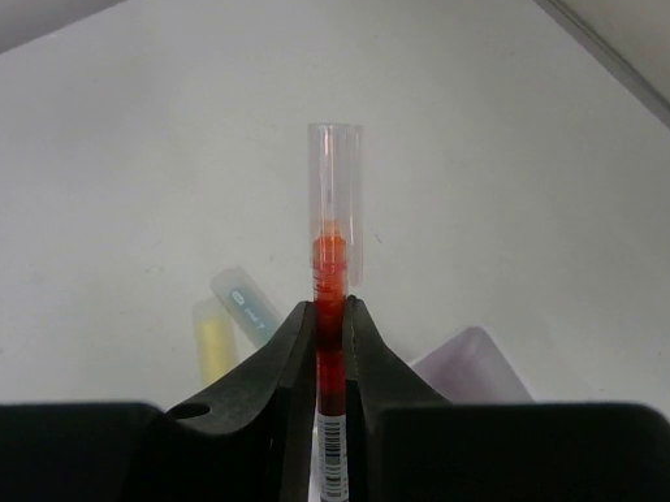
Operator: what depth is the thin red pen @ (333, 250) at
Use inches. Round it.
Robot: 6 in
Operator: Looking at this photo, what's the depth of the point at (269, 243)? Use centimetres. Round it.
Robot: 43 cm
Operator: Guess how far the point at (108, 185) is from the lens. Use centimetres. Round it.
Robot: 47 cm
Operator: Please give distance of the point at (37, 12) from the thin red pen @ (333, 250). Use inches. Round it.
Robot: 24 in
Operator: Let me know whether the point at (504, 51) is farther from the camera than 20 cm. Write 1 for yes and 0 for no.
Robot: 1
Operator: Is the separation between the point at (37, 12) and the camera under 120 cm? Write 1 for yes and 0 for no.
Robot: 1
